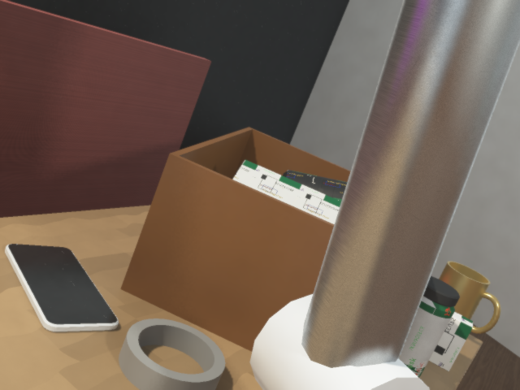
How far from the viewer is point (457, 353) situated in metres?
0.796

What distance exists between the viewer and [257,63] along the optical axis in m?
4.325

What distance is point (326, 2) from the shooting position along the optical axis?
443.6 centimetres

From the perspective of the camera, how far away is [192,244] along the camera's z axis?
0.640m

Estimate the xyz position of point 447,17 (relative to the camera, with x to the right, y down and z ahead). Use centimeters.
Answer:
(9.7, -9.2, 30.3)

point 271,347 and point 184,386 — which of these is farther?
point 184,386

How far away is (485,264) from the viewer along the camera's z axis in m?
3.443

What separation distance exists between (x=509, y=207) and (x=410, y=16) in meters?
3.352

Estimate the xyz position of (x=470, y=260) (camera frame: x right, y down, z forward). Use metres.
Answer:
(1.271, 0.394, 3.515)

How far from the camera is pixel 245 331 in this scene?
64.6 cm

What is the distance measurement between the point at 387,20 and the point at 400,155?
13.769 ft

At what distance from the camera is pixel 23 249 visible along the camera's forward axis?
649mm

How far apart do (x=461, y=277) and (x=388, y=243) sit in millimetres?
621

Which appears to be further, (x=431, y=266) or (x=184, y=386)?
(x=184, y=386)

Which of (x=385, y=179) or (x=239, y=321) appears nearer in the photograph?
(x=385, y=179)

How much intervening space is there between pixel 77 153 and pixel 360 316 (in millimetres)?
780

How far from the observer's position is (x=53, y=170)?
996 mm
